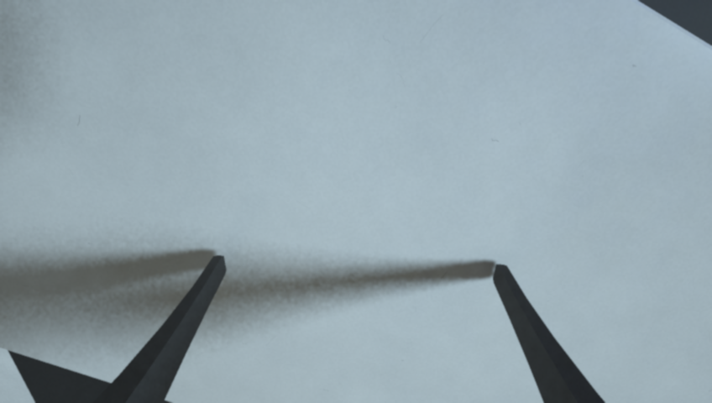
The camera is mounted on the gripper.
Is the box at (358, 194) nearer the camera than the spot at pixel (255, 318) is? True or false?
true
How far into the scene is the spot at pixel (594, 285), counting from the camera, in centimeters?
10.4 cm
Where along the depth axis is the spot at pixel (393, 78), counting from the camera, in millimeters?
81 mm
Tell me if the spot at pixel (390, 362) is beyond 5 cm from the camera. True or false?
true
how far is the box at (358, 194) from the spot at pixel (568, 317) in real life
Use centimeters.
7.5 cm
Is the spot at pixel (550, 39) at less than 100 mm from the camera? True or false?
true
